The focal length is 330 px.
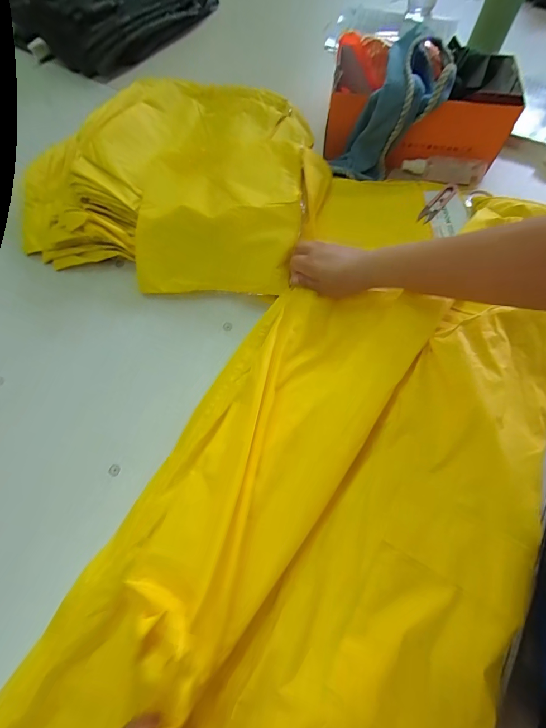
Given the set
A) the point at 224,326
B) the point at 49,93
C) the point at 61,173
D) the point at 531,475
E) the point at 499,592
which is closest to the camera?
the point at 499,592

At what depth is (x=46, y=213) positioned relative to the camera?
543 mm

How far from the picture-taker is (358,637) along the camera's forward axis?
0.315 metres

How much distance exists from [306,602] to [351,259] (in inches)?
15.33

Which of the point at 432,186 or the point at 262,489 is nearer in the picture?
the point at 262,489

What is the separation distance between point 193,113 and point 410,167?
40.8cm

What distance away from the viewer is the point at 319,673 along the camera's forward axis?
0.303m

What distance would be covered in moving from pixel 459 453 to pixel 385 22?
3.843 ft

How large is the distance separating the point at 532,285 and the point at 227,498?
37.3cm

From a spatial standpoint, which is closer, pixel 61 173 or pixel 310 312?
pixel 310 312

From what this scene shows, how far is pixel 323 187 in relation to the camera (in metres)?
0.546

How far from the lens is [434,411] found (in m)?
0.388

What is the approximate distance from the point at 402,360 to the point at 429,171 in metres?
0.441

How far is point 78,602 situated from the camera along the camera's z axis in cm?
34.1

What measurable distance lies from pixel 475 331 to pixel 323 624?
14.75 inches

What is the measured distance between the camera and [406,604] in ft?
1.073

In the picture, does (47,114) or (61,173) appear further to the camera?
(47,114)

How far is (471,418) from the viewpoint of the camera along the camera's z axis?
14.75 inches

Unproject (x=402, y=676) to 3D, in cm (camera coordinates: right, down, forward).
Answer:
(11.9, 28.7, 30.1)

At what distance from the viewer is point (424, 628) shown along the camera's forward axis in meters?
0.318

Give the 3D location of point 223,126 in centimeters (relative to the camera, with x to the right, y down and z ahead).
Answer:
(-8.6, -40.7, 56.3)

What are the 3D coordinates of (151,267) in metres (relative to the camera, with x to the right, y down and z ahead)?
(-0.186, -0.147, 0.503)

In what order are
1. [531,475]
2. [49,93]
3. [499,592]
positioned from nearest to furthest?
[499,592] → [531,475] → [49,93]
